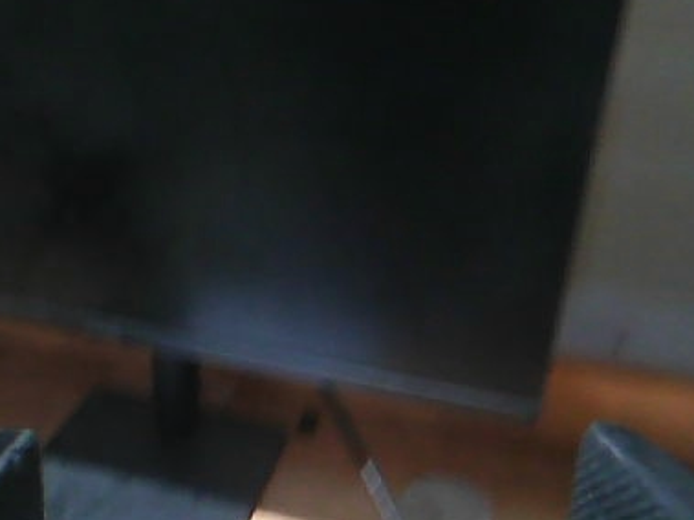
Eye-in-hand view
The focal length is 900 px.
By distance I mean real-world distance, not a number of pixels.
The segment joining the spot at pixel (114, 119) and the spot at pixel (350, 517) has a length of 34.0 cm.
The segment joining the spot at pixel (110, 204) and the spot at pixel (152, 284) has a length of 5.5 cm.
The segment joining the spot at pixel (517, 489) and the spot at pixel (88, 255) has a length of 37.6 cm.
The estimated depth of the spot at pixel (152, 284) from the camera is 54.1 cm.
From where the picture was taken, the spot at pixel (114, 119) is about 50.2 cm away.
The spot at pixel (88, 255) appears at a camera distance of 54.4 cm.
